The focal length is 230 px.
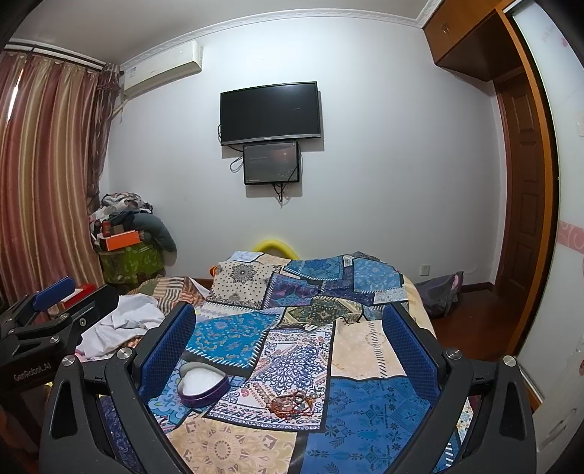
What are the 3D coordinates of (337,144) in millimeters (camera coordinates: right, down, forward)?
(328, -666, 1548)

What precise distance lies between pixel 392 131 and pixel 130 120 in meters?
2.376

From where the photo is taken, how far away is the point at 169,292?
113.2 cm

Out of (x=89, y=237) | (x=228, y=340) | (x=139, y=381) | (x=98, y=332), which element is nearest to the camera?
(x=139, y=381)

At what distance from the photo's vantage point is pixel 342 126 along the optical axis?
59.60 inches

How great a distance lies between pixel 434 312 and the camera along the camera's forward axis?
1401 mm

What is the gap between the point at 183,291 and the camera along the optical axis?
114.9 cm

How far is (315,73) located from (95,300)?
6.182ft

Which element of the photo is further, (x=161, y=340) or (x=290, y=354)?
(x=290, y=354)

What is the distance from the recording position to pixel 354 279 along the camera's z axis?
902 millimetres

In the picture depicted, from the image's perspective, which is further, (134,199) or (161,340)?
(134,199)

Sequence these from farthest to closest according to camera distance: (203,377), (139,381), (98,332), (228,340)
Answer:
(98,332) → (228,340) → (203,377) → (139,381)

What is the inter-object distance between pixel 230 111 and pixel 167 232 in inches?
42.54

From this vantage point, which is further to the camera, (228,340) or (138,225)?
(138,225)

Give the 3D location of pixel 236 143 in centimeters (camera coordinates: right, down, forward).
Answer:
(-40.1, -68.9, 155.6)

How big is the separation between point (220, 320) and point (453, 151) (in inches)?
77.65

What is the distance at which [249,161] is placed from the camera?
156.3 centimetres

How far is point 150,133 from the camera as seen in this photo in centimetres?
165.0

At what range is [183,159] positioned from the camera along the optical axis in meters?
1.677

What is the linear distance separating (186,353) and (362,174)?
1546 millimetres

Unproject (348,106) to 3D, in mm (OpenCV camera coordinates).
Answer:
(422, -970, 1473)

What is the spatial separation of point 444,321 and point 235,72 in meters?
2.531

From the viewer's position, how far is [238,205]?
5.641 ft
